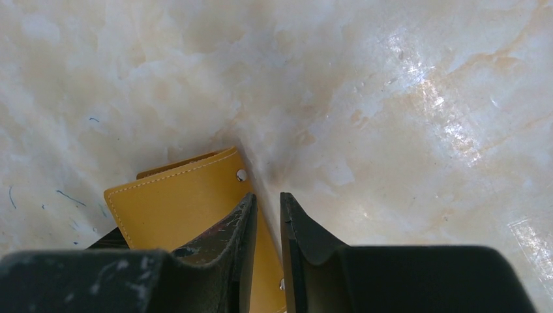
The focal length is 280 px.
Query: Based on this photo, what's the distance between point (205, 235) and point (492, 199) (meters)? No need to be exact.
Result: 0.14 m
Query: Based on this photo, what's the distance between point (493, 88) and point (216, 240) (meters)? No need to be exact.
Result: 0.13 m
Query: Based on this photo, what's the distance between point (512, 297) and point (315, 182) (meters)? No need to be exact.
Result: 0.12 m
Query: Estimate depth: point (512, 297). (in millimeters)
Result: 31 mm
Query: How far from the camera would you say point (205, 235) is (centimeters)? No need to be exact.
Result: 9 cm
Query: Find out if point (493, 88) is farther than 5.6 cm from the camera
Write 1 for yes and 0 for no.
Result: 1
